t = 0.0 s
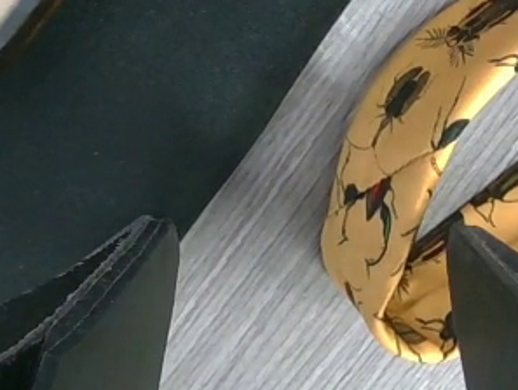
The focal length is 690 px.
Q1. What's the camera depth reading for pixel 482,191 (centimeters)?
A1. Approximately 19.0 centimetres.

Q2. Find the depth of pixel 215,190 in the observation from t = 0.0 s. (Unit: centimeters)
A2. Approximately 16.9 centimetres.

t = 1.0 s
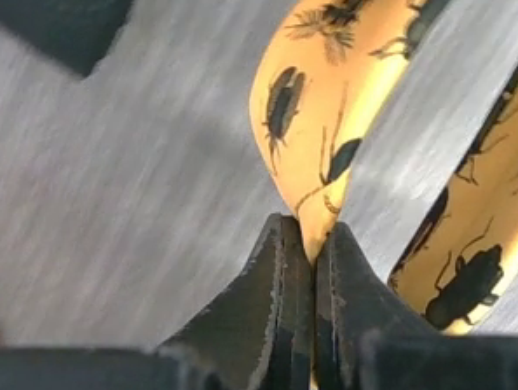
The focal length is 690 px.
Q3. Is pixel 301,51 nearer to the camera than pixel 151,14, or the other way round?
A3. Pixel 301,51.

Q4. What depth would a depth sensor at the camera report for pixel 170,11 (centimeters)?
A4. Approximately 18.2 centimetres.

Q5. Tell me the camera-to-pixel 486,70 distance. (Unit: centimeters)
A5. Approximately 17.8 centimetres.

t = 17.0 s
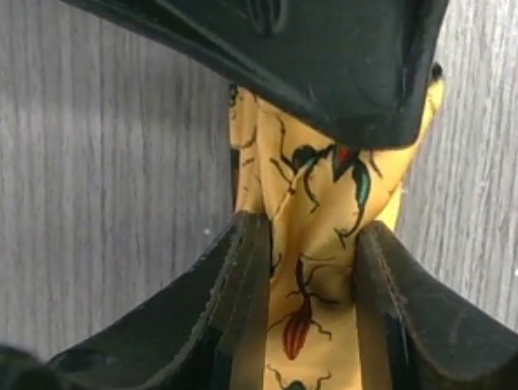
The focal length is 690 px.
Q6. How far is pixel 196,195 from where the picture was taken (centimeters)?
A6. Approximately 16.8 centimetres.

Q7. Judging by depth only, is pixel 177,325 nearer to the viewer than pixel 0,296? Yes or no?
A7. Yes.

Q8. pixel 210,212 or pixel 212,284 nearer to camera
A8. Pixel 212,284.

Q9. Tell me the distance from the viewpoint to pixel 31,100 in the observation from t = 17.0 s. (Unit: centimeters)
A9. Approximately 16.6 centimetres.

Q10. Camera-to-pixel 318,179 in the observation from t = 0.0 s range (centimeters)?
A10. Approximately 18.0 centimetres.

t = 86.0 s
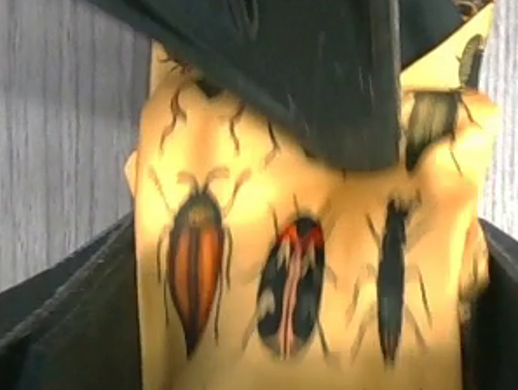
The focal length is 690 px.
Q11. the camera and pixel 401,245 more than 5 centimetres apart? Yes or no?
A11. Yes.

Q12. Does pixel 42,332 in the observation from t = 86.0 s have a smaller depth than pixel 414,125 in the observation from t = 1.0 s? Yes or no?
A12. Yes.

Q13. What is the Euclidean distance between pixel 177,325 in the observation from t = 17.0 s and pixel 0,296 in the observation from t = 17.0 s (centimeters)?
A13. Approximately 10.9 centimetres.

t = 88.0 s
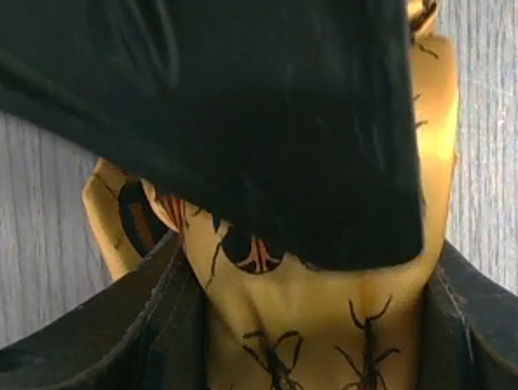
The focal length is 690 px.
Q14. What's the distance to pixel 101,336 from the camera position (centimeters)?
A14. Approximately 8.4 centimetres.

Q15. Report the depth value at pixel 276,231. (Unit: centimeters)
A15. Approximately 8.0 centimetres.

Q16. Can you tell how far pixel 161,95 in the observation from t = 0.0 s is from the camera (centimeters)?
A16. Approximately 15.2 centimetres.

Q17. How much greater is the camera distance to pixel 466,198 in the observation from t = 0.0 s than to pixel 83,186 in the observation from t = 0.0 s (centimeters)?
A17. Approximately 3.2 centimetres.

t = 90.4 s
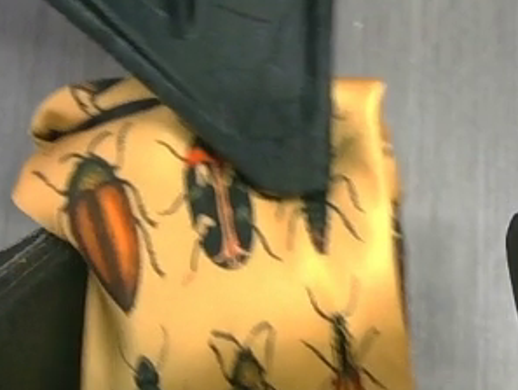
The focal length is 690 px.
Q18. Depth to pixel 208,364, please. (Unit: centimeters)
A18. Approximately 11.9 centimetres.

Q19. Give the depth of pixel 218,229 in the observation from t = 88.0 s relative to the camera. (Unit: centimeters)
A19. Approximately 10.6 centimetres.

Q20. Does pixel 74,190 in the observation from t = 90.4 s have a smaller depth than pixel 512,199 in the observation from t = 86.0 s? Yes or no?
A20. Yes.

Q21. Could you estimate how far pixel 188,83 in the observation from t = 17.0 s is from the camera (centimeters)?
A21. Approximately 16.1 centimetres.

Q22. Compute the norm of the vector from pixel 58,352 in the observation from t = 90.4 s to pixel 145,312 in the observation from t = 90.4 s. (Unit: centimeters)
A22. Approximately 1.9 centimetres.

